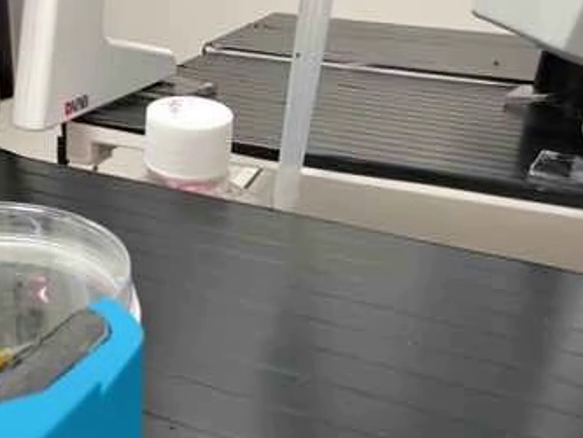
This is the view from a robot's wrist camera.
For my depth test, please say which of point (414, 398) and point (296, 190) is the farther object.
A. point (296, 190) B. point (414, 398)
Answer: A.
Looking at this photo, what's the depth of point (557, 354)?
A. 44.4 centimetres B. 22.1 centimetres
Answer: B.
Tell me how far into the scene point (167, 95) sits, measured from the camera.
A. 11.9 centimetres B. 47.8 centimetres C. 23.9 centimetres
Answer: B.
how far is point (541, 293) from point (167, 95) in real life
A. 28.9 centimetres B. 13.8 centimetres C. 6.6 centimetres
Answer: A.
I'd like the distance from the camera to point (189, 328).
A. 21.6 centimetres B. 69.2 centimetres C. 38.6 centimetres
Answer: A.
